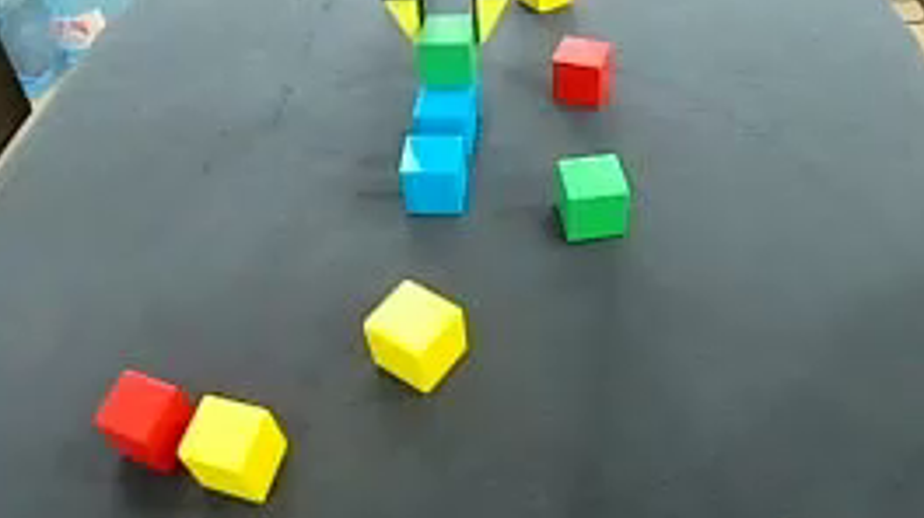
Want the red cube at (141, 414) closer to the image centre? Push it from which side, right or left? left
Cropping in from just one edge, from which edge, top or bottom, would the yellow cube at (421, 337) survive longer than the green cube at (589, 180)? top
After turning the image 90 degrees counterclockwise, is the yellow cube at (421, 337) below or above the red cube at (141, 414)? above
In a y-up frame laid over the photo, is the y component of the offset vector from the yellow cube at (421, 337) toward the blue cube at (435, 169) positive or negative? positive
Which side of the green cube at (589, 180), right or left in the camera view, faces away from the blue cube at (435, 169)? right
